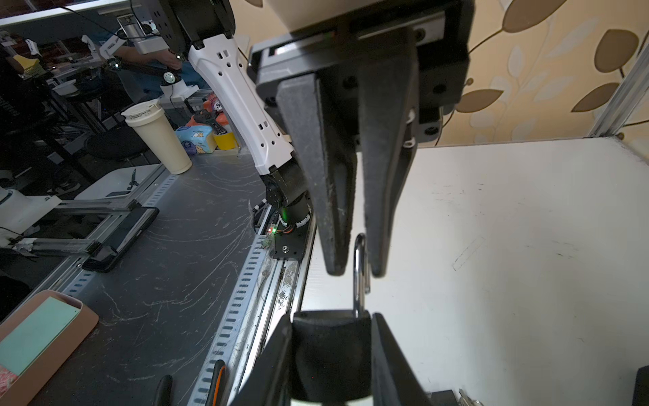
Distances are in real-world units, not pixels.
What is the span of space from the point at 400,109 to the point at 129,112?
76.9 centimetres

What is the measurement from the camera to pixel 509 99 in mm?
597

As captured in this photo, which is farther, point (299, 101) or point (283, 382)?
point (299, 101)

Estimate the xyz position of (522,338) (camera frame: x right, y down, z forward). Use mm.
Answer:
(257, 181, 309)

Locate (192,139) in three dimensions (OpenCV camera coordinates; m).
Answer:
(-0.464, -0.178, 0.747)

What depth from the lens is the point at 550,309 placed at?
12.94 inches

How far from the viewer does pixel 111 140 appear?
3.976 ft

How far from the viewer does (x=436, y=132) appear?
5.12 inches

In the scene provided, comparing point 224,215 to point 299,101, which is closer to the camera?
point 299,101

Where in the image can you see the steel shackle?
(360, 260)

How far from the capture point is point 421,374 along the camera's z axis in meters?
0.30

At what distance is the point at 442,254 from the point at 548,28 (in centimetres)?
52.4

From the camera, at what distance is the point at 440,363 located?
30.4 cm

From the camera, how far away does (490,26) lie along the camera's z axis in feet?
1.65

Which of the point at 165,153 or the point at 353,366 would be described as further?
the point at 165,153

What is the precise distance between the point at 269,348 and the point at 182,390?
0.38 metres

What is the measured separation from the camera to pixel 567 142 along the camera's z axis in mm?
570

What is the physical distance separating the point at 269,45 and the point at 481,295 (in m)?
0.41
